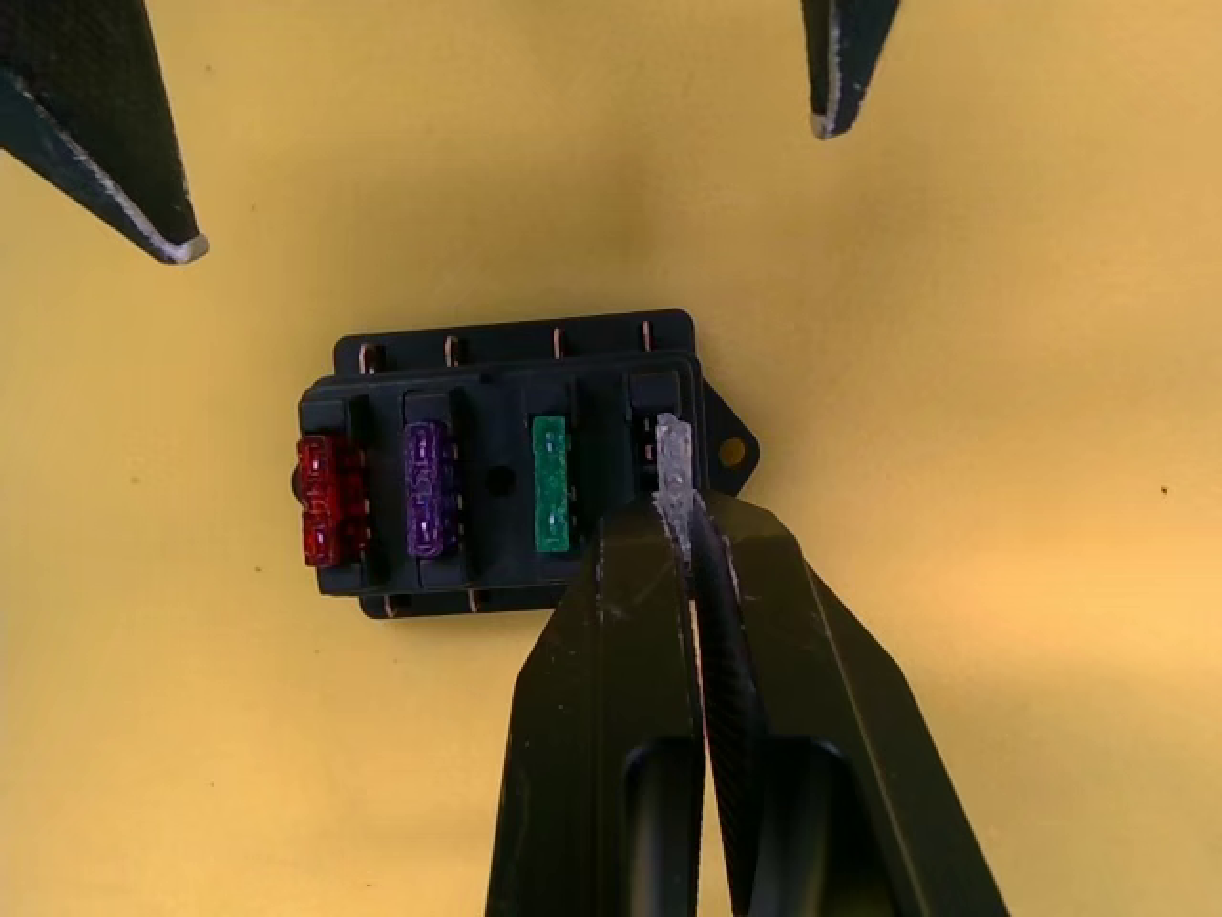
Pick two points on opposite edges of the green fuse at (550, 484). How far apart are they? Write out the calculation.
True size ≈ 2.0 cm
Edges: (548, 416), (553, 552)
Size in the image = √((553 − 548)² + (552 − 416)²) = 136 px
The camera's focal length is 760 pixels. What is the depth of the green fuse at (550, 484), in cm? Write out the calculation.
Depth = focal length × true size / size in the image = 760 × 2.0 / 136 = 11.2 cm
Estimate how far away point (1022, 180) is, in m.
0.13
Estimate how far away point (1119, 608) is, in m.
0.13
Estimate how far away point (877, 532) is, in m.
0.13
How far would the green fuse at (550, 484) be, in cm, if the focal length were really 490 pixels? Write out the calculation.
Depth = focal length × true size / size in the image = 490 × 2.0 / 136 = 7.2 cm
